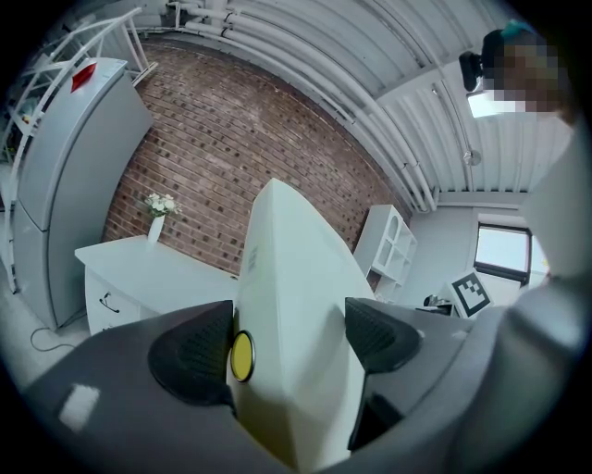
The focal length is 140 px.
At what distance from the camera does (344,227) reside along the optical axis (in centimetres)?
138.8

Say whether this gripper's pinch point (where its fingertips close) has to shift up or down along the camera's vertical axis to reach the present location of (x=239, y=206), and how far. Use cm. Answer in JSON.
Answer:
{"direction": "up", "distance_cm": 25.4}

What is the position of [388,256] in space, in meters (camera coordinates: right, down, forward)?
(0.980, 0.233, 1.273)

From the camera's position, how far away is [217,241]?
0.93m

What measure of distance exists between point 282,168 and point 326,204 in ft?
1.69

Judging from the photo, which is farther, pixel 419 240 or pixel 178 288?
pixel 419 240

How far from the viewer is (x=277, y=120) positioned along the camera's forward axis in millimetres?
997

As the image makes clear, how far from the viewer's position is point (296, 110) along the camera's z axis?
41.39 inches

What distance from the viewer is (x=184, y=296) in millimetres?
493

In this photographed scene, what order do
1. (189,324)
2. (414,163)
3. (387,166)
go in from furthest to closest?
1. (387,166)
2. (414,163)
3. (189,324)

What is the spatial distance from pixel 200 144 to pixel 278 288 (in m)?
1.19

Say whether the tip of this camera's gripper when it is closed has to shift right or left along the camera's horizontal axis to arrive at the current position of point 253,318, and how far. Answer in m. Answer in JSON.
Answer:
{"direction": "left", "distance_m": 0.032}

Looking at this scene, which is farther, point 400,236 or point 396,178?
point 396,178

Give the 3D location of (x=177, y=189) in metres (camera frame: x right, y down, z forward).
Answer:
(-0.801, -0.312, 0.777)

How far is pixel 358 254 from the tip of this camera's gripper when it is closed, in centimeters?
140.5

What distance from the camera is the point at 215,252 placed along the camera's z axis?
3.062 feet

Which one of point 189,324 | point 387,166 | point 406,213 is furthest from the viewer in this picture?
point 406,213

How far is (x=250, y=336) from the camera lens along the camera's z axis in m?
0.07

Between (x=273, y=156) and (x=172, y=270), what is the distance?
104.2 cm

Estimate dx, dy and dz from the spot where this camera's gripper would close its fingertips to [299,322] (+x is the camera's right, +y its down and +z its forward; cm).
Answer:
(-0.4, -0.2, -3.7)

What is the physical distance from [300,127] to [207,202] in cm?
102.0

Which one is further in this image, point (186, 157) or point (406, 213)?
point (406, 213)

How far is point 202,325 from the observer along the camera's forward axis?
0.179ft

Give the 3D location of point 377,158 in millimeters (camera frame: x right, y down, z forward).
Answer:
(1083, -969, 1499)

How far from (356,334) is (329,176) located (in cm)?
137.2

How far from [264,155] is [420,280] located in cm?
237.0

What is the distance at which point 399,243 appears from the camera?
4.643 ft
